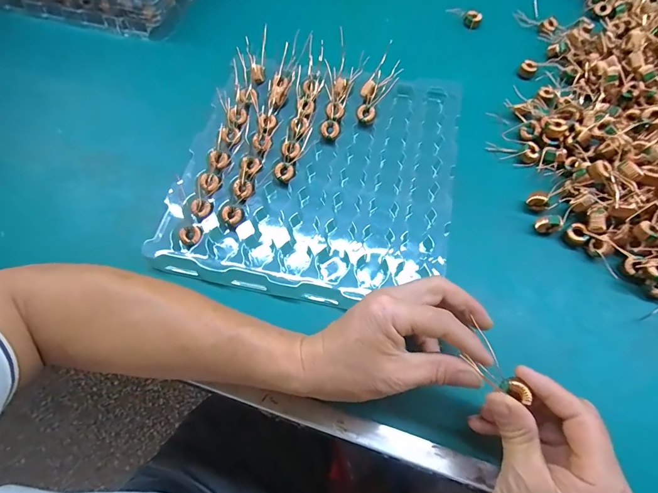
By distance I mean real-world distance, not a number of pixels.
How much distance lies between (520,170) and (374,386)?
0.952 feet

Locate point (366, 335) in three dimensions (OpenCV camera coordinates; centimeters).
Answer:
(2.6, 6.2, 24.2)

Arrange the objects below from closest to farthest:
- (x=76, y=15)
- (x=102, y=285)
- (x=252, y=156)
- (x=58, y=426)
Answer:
(x=102, y=285) → (x=252, y=156) → (x=76, y=15) → (x=58, y=426)

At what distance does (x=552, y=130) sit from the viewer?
0.378m

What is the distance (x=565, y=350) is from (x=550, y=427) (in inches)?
3.81

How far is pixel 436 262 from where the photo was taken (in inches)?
13.72

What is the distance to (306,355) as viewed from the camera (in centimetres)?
26.1

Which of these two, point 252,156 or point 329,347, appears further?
point 252,156

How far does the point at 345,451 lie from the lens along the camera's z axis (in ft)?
2.946

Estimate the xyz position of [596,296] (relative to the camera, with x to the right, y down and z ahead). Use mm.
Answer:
(255, 47, 332)

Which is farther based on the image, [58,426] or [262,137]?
[58,426]

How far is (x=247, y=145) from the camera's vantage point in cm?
38.9

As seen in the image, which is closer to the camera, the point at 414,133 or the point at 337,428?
the point at 337,428

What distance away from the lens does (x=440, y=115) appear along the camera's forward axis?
1.350 feet

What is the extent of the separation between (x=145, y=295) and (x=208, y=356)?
7.0 cm

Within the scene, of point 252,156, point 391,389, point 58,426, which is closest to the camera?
point 391,389

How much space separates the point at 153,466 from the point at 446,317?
0.396 m

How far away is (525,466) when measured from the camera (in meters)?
0.219

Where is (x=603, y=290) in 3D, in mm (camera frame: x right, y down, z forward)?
(261, 42, 333)

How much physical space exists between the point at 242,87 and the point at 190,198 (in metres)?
0.161

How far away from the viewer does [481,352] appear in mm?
244

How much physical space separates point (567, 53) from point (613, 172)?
0.195 metres

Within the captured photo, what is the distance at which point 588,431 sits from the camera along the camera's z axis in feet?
0.691
